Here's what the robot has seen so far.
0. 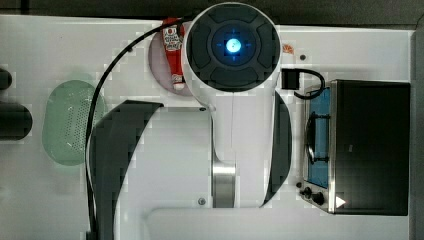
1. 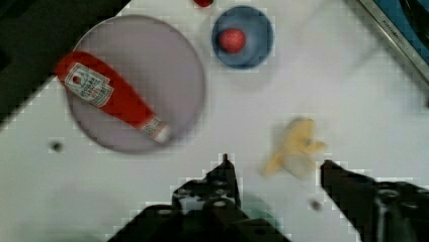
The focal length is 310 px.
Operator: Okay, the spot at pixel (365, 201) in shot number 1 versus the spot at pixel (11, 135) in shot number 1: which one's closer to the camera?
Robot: spot at pixel (365, 201) in shot number 1
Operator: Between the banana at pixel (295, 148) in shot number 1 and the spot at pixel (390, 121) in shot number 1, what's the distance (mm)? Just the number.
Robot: 186
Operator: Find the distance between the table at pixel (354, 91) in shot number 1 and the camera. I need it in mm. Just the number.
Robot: 594
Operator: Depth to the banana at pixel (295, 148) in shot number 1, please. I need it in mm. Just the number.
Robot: 592
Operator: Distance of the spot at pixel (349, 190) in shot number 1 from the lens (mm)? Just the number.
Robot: 142
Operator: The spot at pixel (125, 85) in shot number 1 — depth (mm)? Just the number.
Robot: 558
